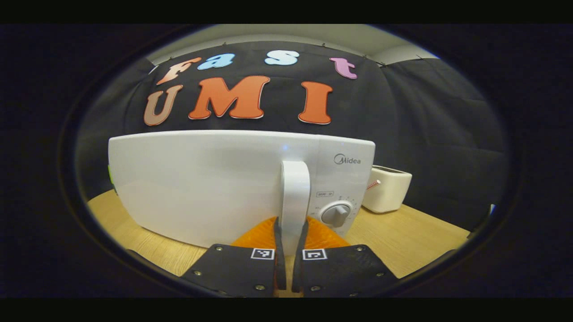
Weighing the spot at [253, 80] against the spot at [273, 170] for camera distance, the nearer is the spot at [273, 170].
The real-world distance between the spot at [192, 241] and the microwave at [201, 188] is approximately 113 millimetres.
The spot at [192, 241] has a depth from the camera of 147 millimetres.
Looking through the camera, the microwave at [201, 188] is about 129 millimetres away.
